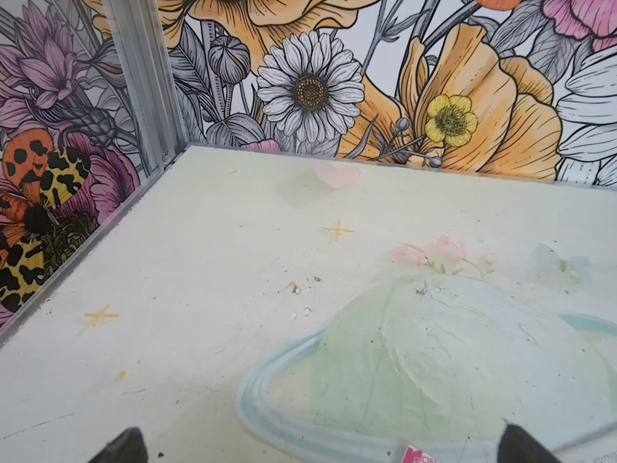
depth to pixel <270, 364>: 23.0cm
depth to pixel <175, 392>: 21.8cm
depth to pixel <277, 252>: 31.3cm
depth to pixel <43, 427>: 20.3cm
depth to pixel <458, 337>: 24.4cm
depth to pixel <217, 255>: 30.9cm
